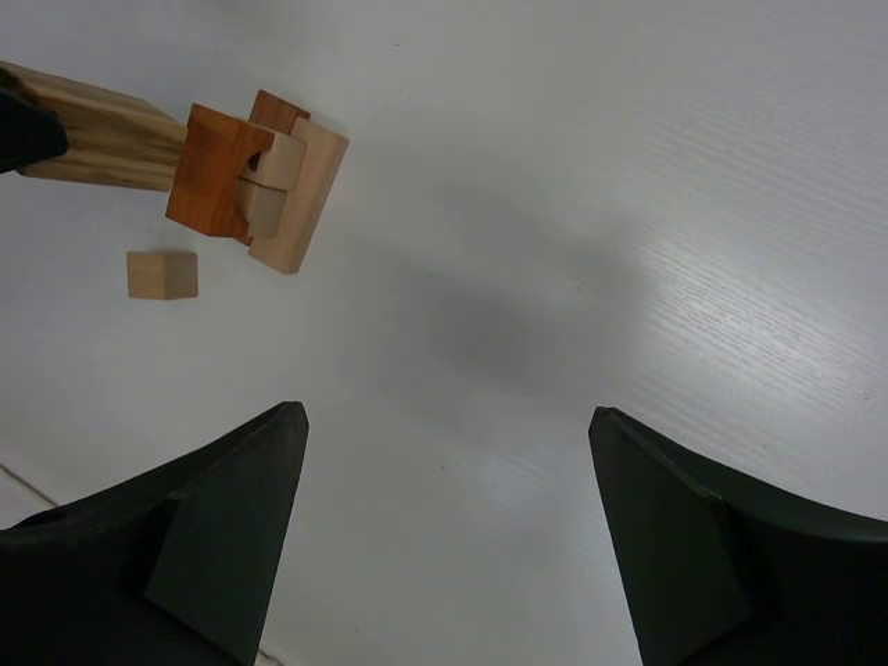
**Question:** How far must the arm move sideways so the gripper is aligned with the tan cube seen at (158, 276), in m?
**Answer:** left 0.180

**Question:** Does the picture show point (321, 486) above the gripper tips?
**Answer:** no

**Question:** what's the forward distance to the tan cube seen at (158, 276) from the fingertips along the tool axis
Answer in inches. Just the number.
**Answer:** 6.8

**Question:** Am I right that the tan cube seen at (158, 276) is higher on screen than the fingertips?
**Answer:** yes

